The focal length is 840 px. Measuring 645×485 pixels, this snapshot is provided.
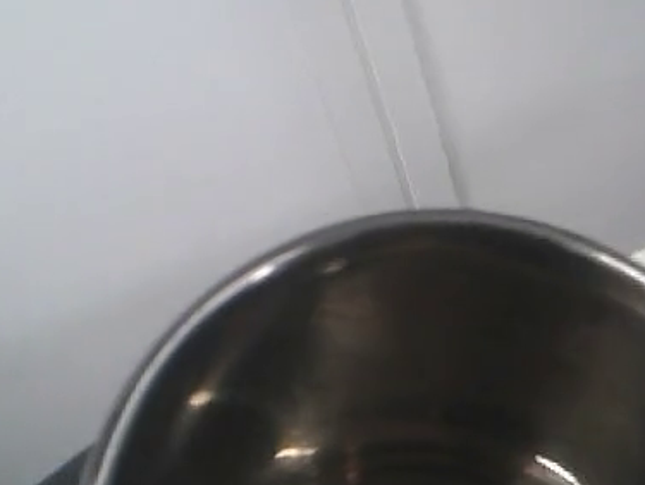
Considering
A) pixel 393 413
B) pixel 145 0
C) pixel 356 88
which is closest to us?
pixel 393 413

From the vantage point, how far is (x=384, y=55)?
94.4cm

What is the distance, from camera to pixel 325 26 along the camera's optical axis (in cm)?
91.5

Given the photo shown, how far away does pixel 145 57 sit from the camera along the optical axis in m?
0.883

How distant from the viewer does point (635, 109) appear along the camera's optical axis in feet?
3.450

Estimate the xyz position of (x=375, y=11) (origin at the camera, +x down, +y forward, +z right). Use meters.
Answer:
(-0.250, 0.920, 0.058)

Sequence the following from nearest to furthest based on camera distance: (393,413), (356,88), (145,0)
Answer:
(393,413)
(145,0)
(356,88)

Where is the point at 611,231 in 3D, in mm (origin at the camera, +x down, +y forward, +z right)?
(-16, 1134, 397)

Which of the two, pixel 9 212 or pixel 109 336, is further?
pixel 109 336

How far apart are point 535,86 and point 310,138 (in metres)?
0.281

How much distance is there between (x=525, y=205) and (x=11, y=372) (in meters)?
0.649

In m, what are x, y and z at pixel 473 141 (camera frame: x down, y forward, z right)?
(-0.123, 1.019, 0.184)

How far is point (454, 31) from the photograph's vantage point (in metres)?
0.951

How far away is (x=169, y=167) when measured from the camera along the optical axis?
3.092 ft

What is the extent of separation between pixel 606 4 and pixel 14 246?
716 mm

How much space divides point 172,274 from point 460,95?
15.53 inches

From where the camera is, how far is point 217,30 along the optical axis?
0.889 m

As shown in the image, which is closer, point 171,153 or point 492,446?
point 492,446

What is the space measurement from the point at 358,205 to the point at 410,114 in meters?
0.126

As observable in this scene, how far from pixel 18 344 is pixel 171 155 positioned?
28.0cm

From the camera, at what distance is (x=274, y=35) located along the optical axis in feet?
2.970

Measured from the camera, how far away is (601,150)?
1.069m

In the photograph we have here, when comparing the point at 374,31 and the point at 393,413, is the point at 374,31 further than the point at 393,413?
Yes
